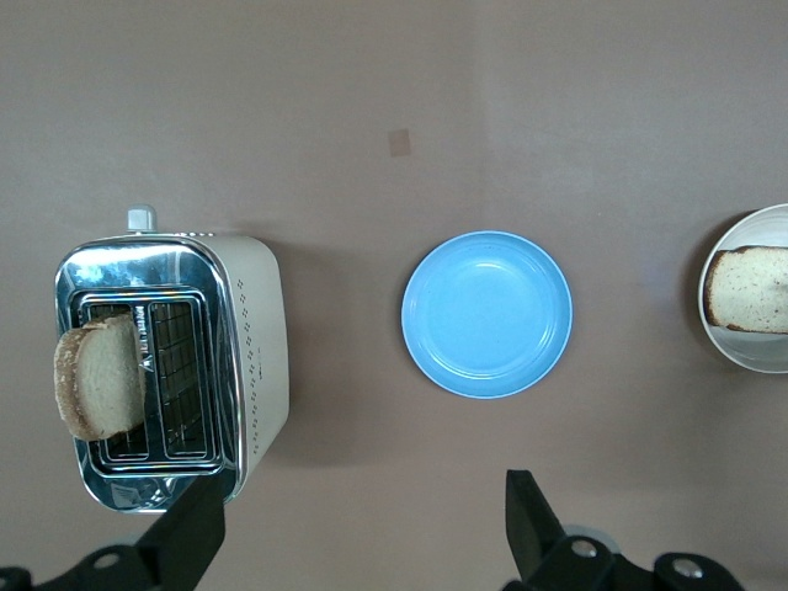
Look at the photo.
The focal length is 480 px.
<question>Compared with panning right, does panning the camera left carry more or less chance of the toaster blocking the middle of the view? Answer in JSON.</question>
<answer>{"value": "more"}</answer>
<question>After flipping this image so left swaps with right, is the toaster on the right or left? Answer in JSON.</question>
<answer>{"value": "right"}</answer>
